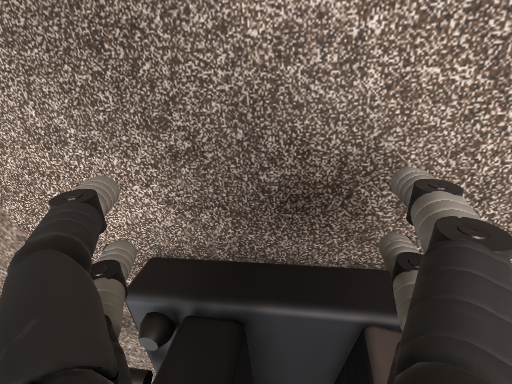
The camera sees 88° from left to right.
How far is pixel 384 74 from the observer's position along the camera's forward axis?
15.2 cm

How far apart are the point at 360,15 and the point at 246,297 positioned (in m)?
0.192

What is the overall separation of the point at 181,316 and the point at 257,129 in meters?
0.155

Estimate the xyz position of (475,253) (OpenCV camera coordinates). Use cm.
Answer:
(5.2, 1.4, 6.2)

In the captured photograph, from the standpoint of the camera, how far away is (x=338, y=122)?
16.8 cm

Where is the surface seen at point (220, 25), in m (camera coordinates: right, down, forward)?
(-0.021, -0.098, 0.155)

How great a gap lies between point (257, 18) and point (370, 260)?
190 millimetres

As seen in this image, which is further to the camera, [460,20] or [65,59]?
[65,59]

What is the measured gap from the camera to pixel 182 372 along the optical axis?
161 millimetres

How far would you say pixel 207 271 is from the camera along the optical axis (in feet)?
0.732

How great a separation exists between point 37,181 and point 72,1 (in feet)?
0.506

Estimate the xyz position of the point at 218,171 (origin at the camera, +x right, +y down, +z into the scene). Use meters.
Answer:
(-0.028, -0.016, 0.200)

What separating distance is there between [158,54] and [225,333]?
19.0 centimetres

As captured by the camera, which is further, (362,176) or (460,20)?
(362,176)

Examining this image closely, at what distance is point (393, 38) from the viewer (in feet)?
0.471

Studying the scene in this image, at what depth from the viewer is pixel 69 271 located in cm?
6.3

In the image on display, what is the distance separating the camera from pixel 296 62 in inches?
6.18

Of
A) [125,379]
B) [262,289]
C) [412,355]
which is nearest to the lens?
[412,355]

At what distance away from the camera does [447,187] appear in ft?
0.323

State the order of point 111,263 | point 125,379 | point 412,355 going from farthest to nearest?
1. point 111,263
2. point 125,379
3. point 412,355

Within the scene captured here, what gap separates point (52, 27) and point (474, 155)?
282 millimetres

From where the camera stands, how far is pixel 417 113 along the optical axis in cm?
15.8

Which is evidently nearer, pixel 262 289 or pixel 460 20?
pixel 460 20
